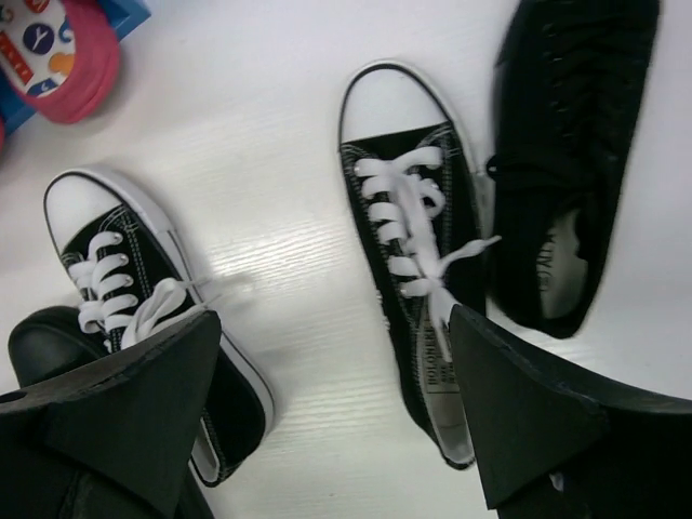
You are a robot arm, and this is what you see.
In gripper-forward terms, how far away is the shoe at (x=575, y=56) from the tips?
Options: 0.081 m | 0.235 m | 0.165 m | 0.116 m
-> 0.165 m
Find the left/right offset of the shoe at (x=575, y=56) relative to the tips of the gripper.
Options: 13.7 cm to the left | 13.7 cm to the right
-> 13.7 cm to the right
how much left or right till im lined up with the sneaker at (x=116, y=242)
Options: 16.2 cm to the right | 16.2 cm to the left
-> 16.2 cm to the left
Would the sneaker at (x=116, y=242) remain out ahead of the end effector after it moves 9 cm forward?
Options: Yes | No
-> Yes
